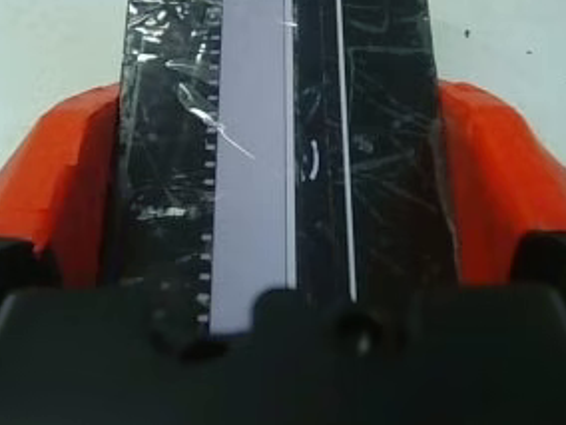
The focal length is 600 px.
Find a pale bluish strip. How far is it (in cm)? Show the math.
Pixel: (262, 112)
Edges: (218, 133), (293, 133)
Span in pixels = 293 − 218 = 75 px
Actual span ≈ 1.4 cm
Depth = focal length × actual span / span in pixels = 600 × 1.4 / 75 = 11.2 cm
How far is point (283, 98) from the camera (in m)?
0.12
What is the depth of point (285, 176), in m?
0.11
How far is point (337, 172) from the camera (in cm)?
11.0
